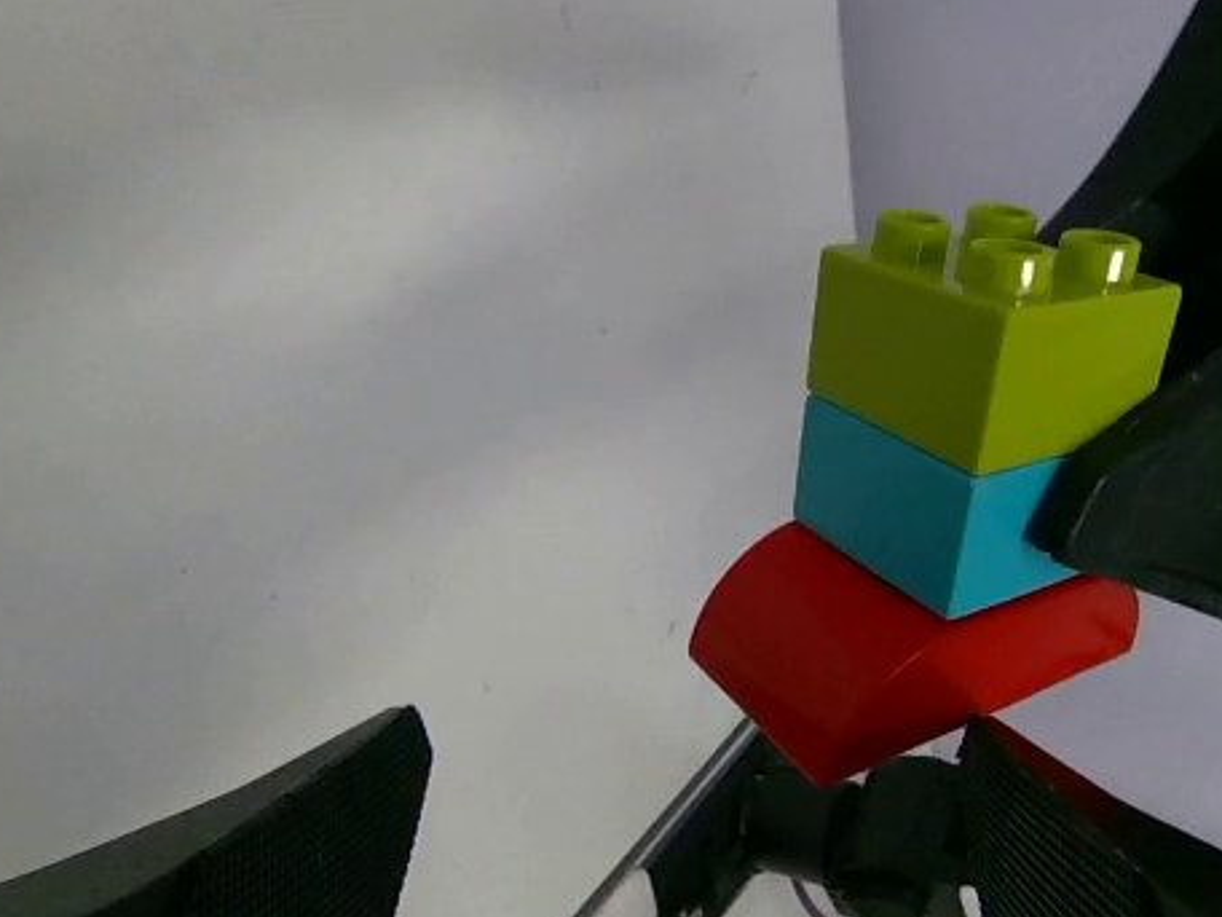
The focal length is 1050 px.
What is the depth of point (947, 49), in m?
0.62
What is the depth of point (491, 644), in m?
0.42
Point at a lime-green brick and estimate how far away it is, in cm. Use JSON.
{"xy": [990, 347], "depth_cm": 11.2}
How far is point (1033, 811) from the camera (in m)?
0.11
